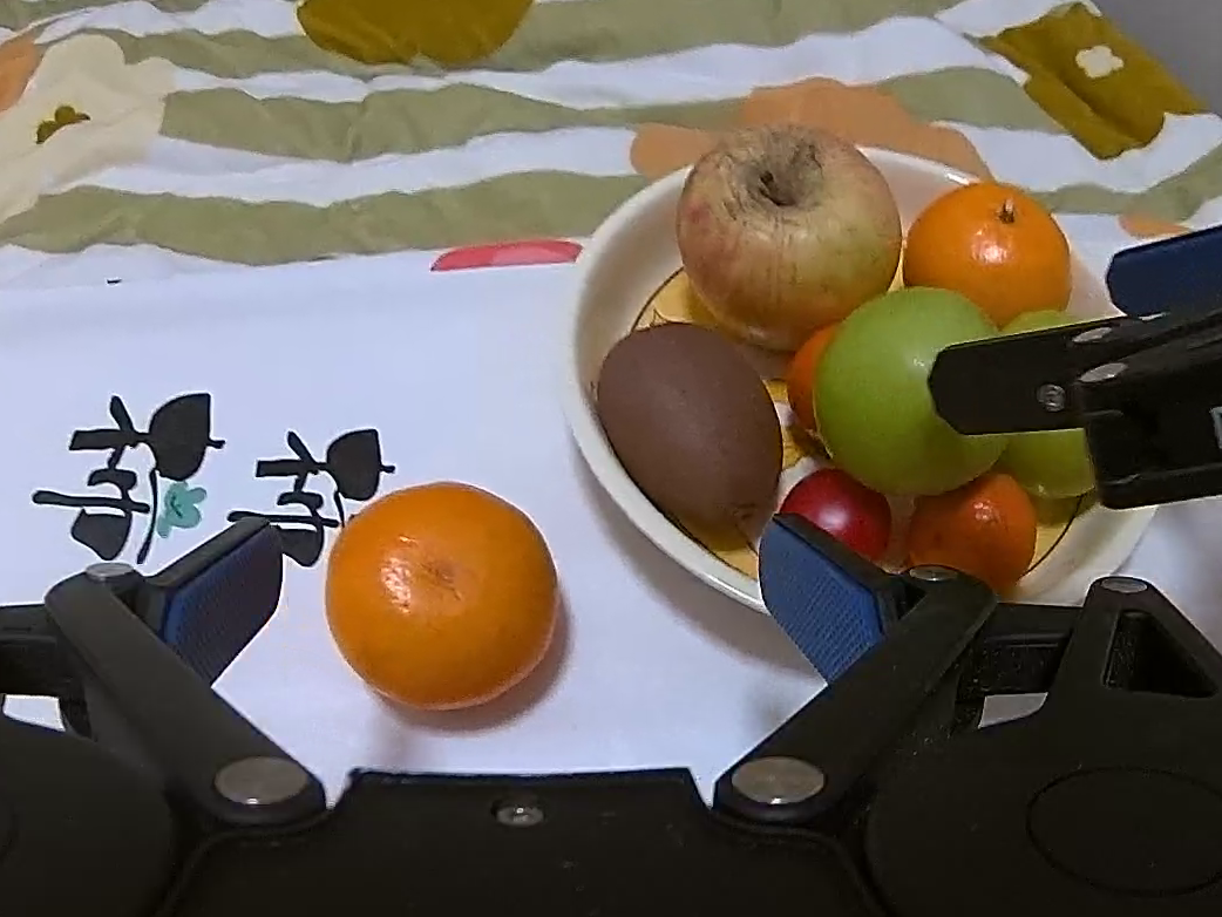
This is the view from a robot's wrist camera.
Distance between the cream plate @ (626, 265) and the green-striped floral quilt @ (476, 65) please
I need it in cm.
54.8 centimetres
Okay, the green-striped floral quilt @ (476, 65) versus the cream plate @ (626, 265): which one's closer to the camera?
the cream plate
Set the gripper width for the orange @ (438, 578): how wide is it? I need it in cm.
5.7 centimetres
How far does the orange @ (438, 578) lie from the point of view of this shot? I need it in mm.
200 millimetres
